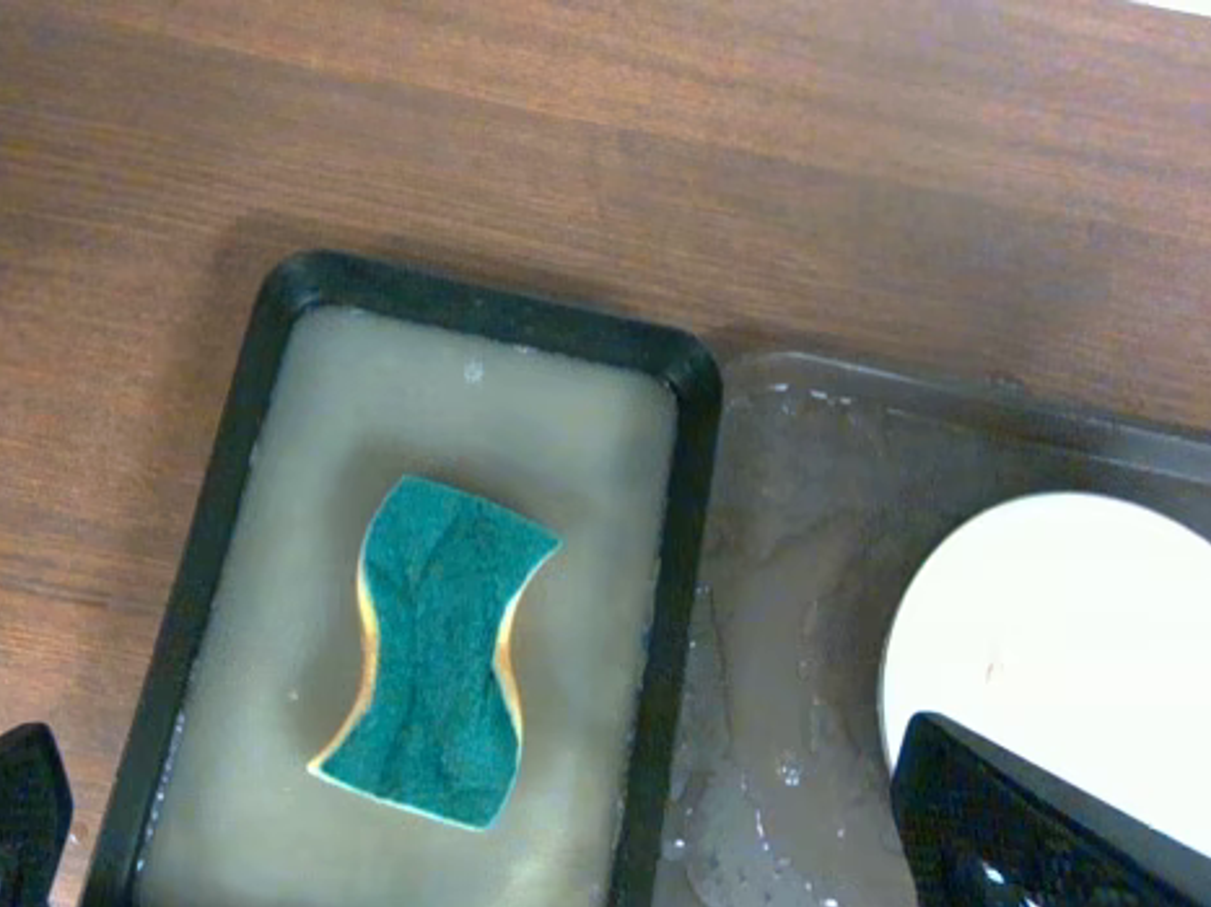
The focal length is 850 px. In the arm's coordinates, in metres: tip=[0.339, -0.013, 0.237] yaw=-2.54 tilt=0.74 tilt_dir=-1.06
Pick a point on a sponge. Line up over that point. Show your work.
Sponge: pixel (418, 752)
Spot straight below the gripper: (435, 730)
Error right in the image ~ -0.005 m
Error up in the image ~ -0.007 m
Image right, in the arm's axes = (cos(yaw), sin(yaw)) = (cos(-2.54), sin(-2.54)) = (-0.824, -0.566)
Image up, in the arm's axes = (-sin(yaw), cos(yaw)) = (0.566, -0.824)
Move = error right * image right + error up * image up = -0.005 * (-0.824, -0.566) + (-0.007) * (0.566, -0.824) = (0.000, 0.009) m
Target = tip + move = (0.339, -0.013) + (0.000, 0.009) = (0.339, -0.004) m
Length of the move = sqrt(0.000**2 + 0.009**2) = 0.009 m
Lined up before the move (within 0.02 m)? 0.009 < 0.02, so yes
